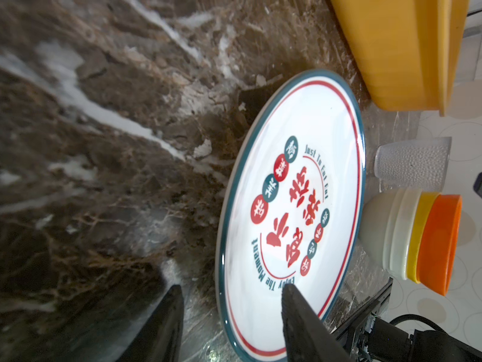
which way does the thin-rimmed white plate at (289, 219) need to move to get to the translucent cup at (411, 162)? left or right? right
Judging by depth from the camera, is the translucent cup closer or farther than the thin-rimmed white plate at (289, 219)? farther
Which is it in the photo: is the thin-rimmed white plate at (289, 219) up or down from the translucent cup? down
